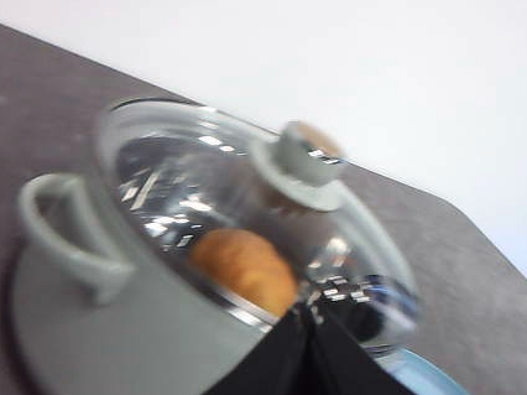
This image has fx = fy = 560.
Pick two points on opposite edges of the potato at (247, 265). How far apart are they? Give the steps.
Real size ≈ 8.2 cm
Edges: (200, 238), (297, 295)
Size in pixels = √((297 − 200)² + (295 − 238)²) = 113 px
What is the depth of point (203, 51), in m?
0.84
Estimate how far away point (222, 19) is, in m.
0.81
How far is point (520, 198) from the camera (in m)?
1.31
